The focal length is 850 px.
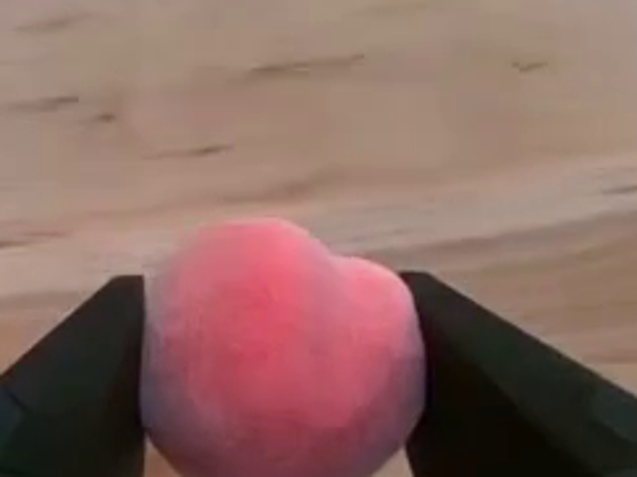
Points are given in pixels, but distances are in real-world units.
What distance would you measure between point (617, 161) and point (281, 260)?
9.8 cm

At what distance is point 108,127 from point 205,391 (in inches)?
2.89

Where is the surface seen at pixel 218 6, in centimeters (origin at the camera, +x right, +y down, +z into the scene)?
(-1.7, -3.9, 14.1)

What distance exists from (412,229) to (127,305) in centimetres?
8.2

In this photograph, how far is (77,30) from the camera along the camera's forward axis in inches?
5.44

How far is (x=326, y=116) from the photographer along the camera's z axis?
6.01 inches

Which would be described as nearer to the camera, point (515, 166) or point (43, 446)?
point (43, 446)

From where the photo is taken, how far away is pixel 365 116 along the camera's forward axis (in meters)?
0.154

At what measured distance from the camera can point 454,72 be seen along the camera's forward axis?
6.04 inches

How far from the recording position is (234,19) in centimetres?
14.2

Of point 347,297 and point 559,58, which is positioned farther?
point 559,58

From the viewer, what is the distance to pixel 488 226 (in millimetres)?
169

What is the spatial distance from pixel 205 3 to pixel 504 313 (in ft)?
0.283

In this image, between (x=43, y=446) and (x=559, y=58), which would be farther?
(x=559, y=58)

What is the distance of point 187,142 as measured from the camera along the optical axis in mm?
150

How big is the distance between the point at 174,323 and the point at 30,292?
0.259ft

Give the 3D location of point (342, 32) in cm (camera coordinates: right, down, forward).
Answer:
(0.4, -3.5, 14.6)

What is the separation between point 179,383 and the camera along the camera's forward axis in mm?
88

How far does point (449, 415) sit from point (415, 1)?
0.082 metres

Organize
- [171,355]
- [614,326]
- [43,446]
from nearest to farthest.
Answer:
1. [43,446]
2. [171,355]
3. [614,326]

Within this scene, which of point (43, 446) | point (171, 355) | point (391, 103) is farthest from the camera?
point (391, 103)

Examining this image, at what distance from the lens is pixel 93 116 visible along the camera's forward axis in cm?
14.5

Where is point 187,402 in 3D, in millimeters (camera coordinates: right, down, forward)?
(-14, 17, 87)
